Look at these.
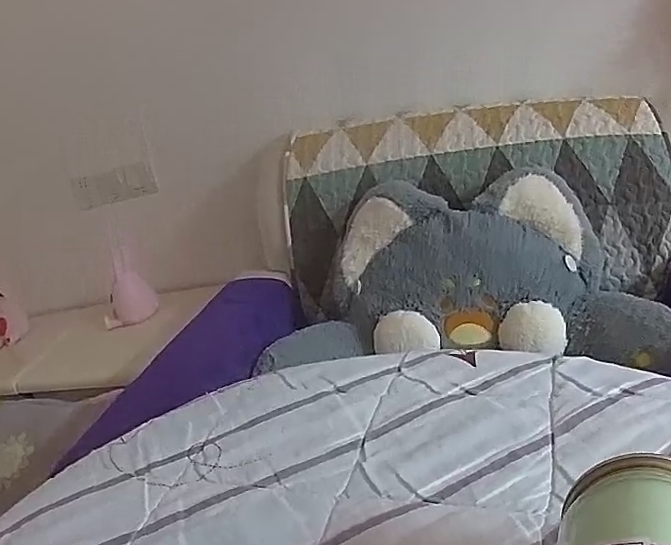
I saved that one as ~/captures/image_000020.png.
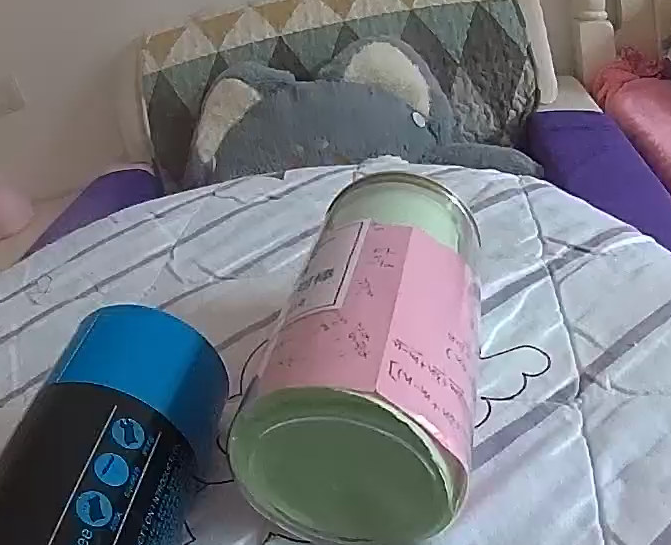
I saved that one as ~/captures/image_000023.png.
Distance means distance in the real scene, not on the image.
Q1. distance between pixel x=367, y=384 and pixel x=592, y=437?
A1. Roughly 9.8cm.

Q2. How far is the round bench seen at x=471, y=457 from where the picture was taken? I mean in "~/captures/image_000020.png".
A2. Roughly 32.1cm.

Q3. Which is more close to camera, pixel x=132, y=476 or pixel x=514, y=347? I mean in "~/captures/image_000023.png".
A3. Pixel x=132, y=476.

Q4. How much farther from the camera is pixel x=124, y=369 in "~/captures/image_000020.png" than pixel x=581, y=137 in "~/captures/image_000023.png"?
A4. 33.9cm.

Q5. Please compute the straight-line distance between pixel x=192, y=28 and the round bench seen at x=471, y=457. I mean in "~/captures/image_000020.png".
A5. Roughly 114.4cm.

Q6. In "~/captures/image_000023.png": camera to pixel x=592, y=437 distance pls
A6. Roughly 19.4cm.

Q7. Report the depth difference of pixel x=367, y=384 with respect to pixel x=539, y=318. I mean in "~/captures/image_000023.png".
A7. Roughly -11.1cm.

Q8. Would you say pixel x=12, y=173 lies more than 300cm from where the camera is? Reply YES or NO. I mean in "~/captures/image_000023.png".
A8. NO.

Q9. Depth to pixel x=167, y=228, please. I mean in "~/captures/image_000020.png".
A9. Roughly 142.4cm.

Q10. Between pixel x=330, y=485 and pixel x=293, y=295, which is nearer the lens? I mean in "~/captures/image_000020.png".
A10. Pixel x=330, y=485.

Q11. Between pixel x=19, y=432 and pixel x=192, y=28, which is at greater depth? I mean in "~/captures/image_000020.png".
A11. Pixel x=192, y=28.

